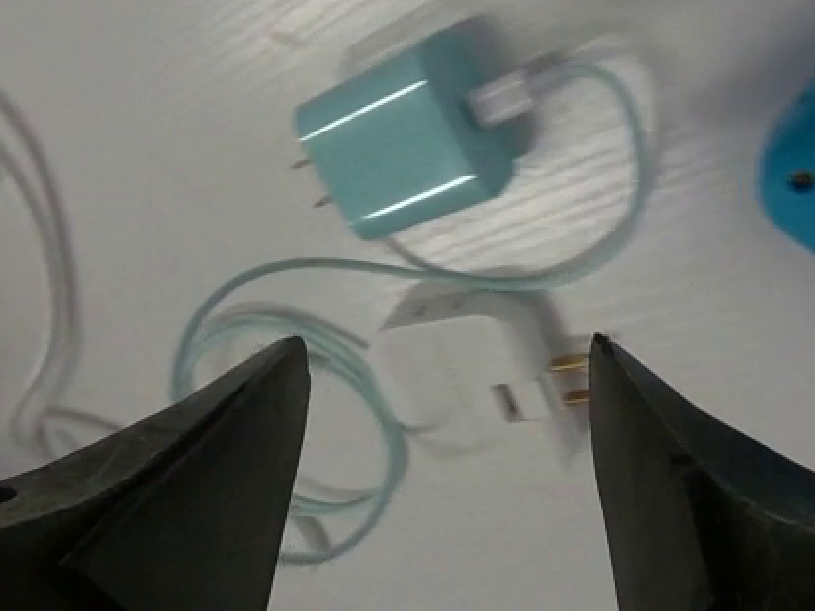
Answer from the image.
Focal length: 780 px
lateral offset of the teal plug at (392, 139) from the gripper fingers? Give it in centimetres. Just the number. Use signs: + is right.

-1.5

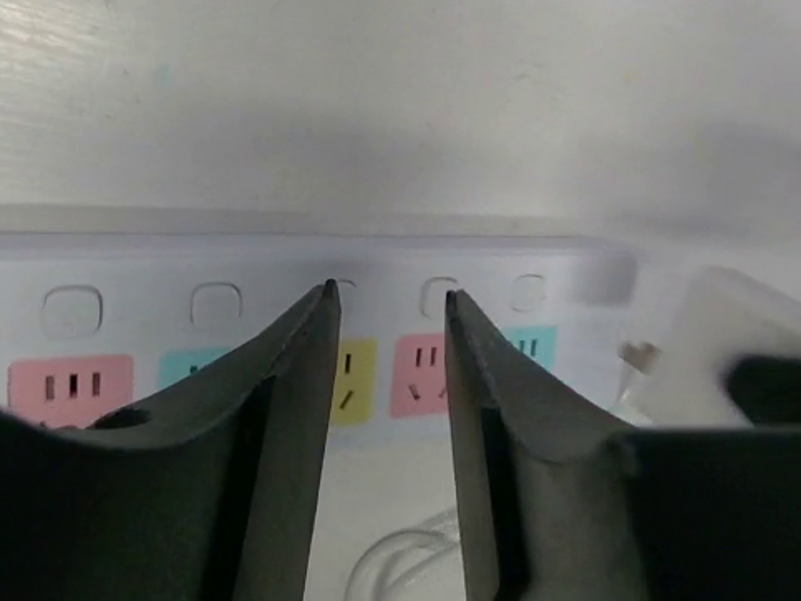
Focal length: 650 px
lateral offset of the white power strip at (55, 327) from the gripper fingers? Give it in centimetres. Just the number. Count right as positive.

-10.3

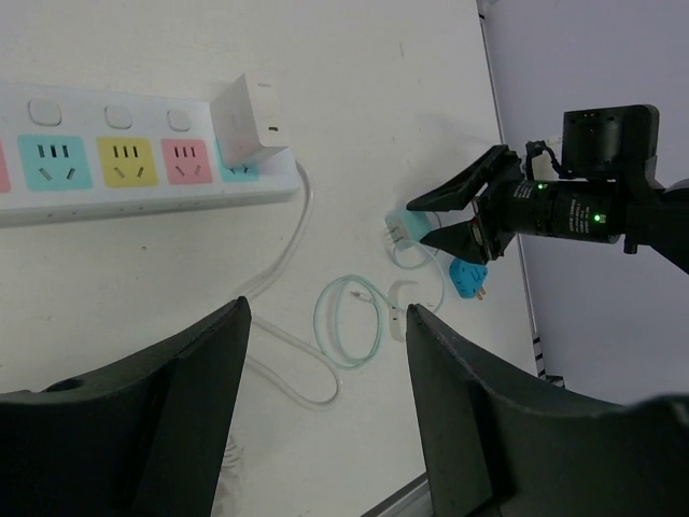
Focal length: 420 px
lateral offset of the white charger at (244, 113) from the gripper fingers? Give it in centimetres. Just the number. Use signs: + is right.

-6.6

